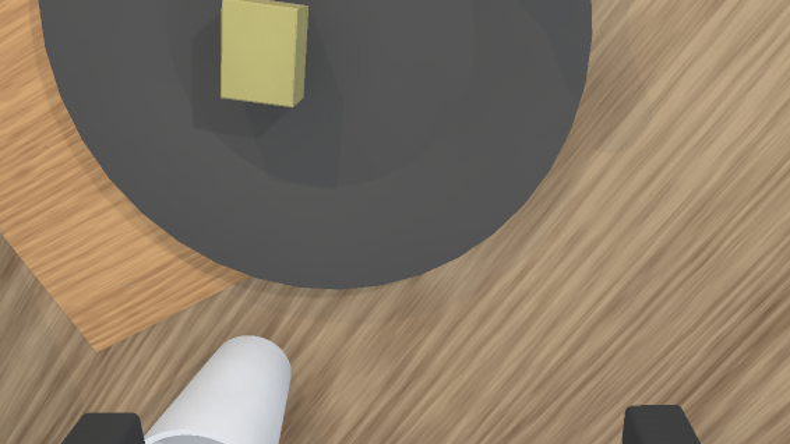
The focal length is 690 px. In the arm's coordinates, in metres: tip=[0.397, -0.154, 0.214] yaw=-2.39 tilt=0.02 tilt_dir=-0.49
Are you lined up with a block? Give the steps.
Block: pixel (263, 52)
Going straight down, the gripper lands at: (422, 124)
Error right in the picture ≈ -0.070 m
Error up in the picture ≈ 0.038 m
Picture right, in the arm's axes = (cos(yaw), sin(yaw)) = (cos(-2.39), sin(-2.39)) = (-0.731, -0.683)
Picture up, in the arm's axes = (-sin(yaw), cos(yaw)) = (0.683, -0.731)
Move = error right · picture right + error up · picture up = -0.070 · (-0.731, -0.683) + 0.038 · (0.683, -0.731) = (0.077, 0.020) m
New position = tip + move = (0.397, -0.154) + (0.077, 0.020) = (0.474, -0.134) m
Length of the move = √(0.077² + 0.020²) = 0.080 m
Lined up (within 0.02 m)? 0.080 ≥ 0.02, so no
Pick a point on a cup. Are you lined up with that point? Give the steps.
Cup: pixel (225, 413)
Going straight down, the gripper lands at: (422, 124)
Error right in the picture ≈ -0.091 m
Error up in the picture ≈ -0.118 m
Picture right, in the arm's axes = (cos(yaw), sin(yaw)) = (cos(-2.39), sin(-2.39)) = (-0.731, -0.683)
Picture up, in the arm's axes = (-sin(yaw), cos(yaw)) = (0.683, -0.731)
Move = error right · picture right + error up · picture up = -0.091 · (-0.731, -0.683) + (-0.118) · (0.683, -0.731) = (-0.014, 0.148) m
New position = tip + move = (0.397, -0.154) + (-0.014, 0.148) = (0.383, -0.006) m
Length of the move = √((-0.014)² + 0.148²) = 0.149 m
Lined up (within 0.02 m)? 0.149 ≥ 0.02, so no
